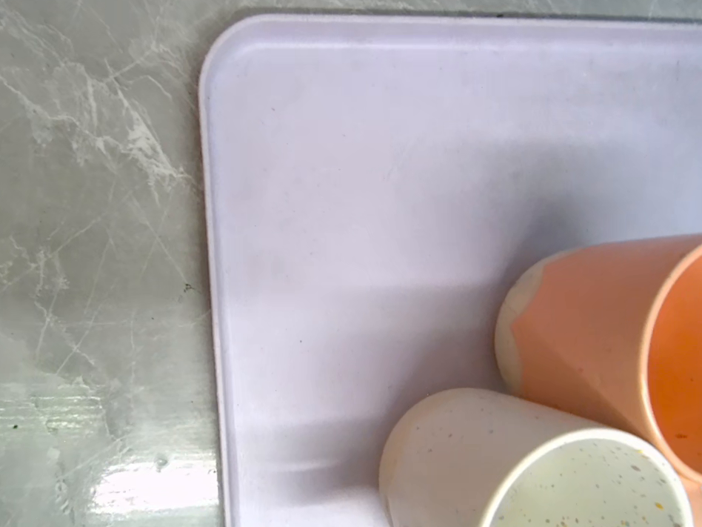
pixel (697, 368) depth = 264 millimetres
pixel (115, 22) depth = 224 millimetres
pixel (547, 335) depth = 239 millimetres
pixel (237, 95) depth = 240 millimetres
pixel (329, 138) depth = 256 millimetres
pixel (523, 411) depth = 213 millimetres
